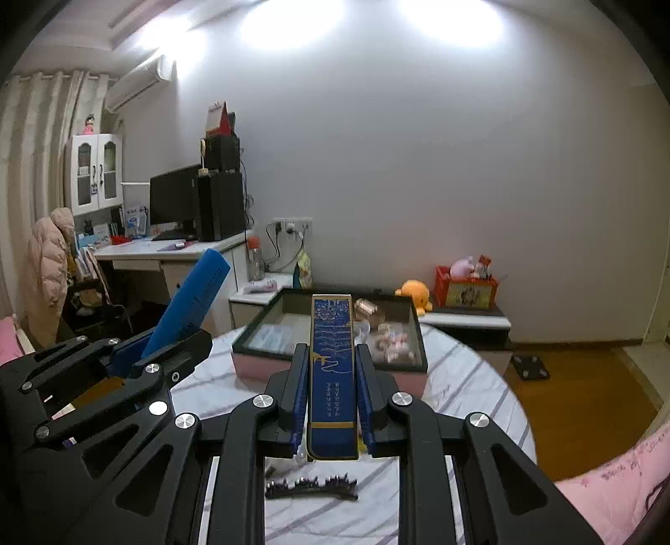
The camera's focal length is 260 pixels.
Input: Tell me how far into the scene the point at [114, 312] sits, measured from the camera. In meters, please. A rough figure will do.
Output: 1.33
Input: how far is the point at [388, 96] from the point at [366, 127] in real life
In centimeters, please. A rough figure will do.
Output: 23
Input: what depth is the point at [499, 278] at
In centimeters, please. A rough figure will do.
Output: 133
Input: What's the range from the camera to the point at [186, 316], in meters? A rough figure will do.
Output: 0.12
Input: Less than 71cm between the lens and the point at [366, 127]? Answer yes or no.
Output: No
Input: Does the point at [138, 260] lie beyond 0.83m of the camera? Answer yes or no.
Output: Yes
